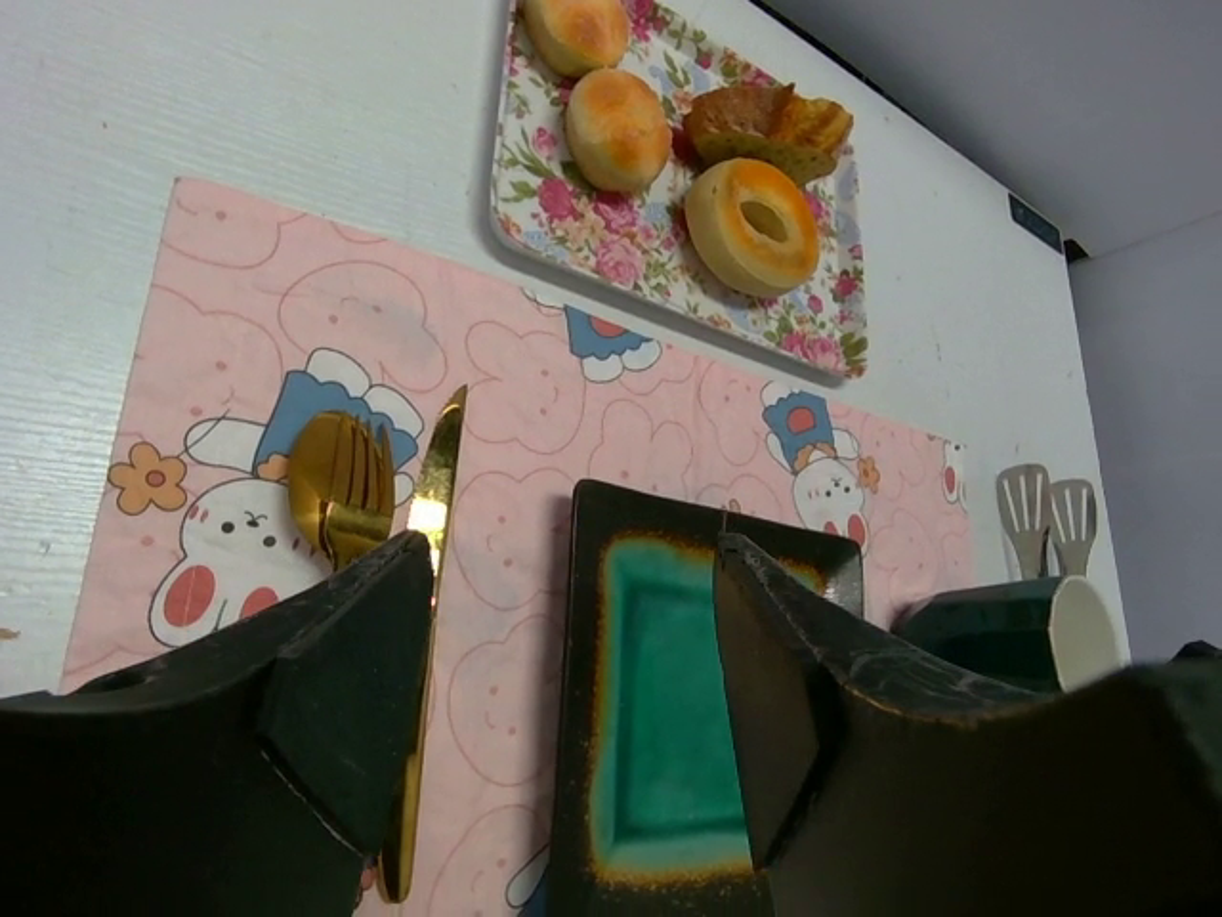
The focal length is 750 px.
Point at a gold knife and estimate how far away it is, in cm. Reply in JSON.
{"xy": [434, 486], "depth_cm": 33.6}
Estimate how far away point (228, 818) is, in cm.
6.7
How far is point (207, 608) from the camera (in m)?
0.28
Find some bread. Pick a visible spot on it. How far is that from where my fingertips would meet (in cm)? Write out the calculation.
Where the fingertips would meet: pixel (569, 550), depth ≈ 14.9 cm
Bread: pixel (753, 230), depth ≈ 44.0 cm
Forward = object depth − fingertip depth = 44.0 − 14.9 = 29.1 cm
Right of the fingertips ≈ 9.8 cm
Down from the fingertips ≈ -15.5 cm
Total distance = √(forward² + right² + down²) = √(29.1² + 9.8² + (-15.5)²) = 34.4 cm
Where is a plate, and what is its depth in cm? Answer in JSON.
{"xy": [652, 826], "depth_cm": 35.3}
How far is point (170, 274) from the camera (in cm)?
29.3
